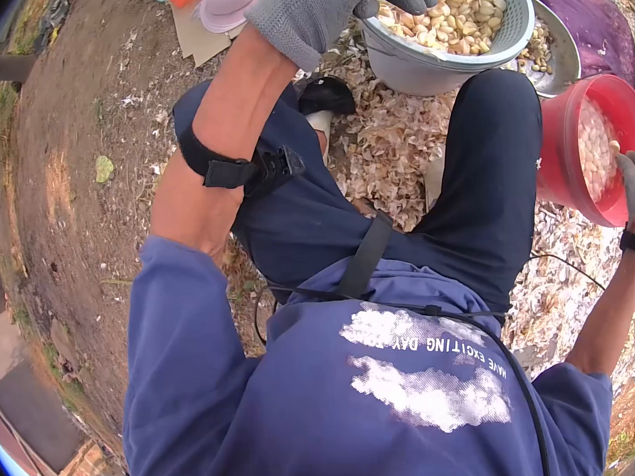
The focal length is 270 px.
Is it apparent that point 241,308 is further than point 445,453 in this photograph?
Yes

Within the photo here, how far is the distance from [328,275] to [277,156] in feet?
0.593

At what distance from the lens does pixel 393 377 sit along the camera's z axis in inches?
7.66

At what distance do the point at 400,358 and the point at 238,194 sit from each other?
206 mm

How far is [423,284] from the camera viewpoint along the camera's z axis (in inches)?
12.57

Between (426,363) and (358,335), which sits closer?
(426,363)

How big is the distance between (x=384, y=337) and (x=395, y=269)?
0.136 metres

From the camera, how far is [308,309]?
0.259m

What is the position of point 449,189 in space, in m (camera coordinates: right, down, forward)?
(0.186, -0.069, 0.349)

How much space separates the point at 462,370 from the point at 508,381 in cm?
7.0

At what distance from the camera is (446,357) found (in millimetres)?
196

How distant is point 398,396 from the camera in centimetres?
18.0

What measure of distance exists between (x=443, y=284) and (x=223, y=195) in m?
0.276

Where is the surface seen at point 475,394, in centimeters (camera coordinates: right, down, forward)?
(12.0, 12.5, 16.0)

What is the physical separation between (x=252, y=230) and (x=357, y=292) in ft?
0.504

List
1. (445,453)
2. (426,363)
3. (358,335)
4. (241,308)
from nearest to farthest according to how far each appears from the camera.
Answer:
(445,453), (426,363), (358,335), (241,308)

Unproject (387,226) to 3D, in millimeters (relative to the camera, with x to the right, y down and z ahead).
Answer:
(102, -17, 390)

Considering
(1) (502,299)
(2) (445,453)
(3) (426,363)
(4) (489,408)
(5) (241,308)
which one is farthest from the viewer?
(5) (241,308)

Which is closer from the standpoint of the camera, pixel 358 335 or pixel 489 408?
pixel 489 408

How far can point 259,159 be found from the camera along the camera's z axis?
9.22 inches

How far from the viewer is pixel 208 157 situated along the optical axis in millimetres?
189

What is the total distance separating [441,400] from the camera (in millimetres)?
178

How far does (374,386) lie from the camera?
18.0 cm
